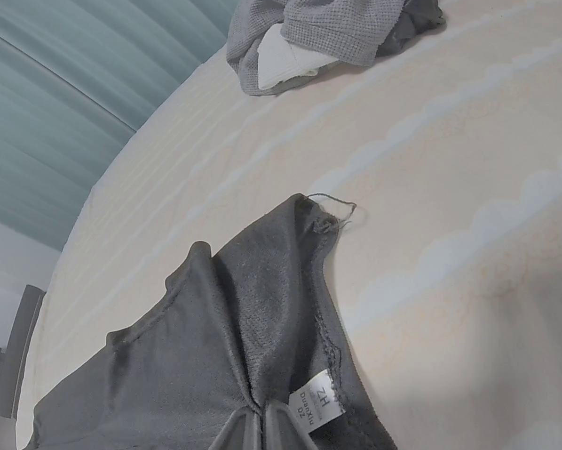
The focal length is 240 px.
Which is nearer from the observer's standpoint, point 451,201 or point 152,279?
point 451,201

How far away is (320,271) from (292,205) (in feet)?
0.12

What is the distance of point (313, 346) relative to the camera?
0.09m

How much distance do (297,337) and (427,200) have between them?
3.37 inches

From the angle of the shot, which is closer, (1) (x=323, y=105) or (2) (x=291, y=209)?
(2) (x=291, y=209)

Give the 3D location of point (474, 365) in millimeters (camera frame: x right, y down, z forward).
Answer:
(68, 43, 63)

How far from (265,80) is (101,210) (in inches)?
24.25

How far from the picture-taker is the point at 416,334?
0.262 feet

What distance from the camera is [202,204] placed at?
21.9 centimetres

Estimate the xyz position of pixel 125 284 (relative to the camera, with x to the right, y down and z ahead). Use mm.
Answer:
(-179, 62, 241)

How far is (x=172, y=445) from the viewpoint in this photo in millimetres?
93

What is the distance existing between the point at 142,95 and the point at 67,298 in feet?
4.22

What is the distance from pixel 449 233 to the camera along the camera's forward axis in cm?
9.4

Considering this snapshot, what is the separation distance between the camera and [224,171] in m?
0.23

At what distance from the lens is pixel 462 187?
0.332 ft

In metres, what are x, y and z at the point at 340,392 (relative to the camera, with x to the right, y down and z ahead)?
(0.024, 0.061, 0.077)

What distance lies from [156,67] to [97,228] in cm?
113.2

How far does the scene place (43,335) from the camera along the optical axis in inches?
18.81

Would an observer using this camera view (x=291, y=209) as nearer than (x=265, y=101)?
Yes

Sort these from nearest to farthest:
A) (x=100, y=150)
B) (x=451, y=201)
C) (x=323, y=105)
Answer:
(x=451, y=201), (x=323, y=105), (x=100, y=150)

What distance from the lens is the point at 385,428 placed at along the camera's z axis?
6.5 cm

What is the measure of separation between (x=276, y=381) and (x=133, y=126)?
5.646ft

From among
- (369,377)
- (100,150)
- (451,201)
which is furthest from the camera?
(100,150)
